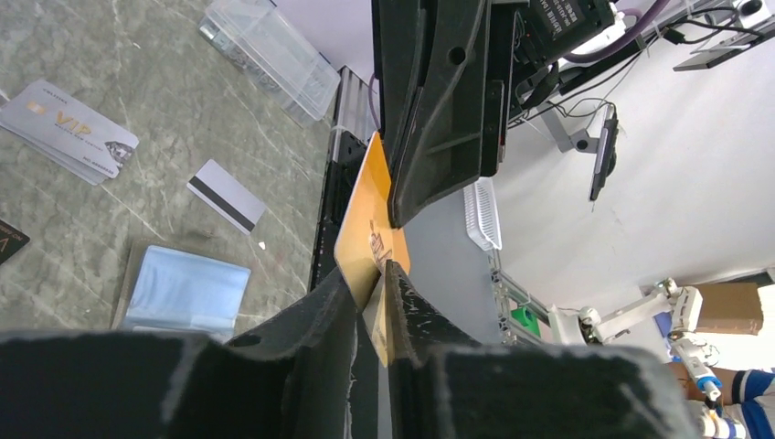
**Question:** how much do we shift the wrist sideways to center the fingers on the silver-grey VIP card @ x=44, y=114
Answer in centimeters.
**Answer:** left: 28.8 cm

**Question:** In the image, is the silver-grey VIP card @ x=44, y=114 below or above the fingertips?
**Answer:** above

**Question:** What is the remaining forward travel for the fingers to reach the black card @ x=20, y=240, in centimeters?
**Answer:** ~8.8 cm

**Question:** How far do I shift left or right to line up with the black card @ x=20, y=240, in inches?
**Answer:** left: 10.4 in

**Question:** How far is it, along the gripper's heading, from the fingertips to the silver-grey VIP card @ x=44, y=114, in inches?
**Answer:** ~7.8 in

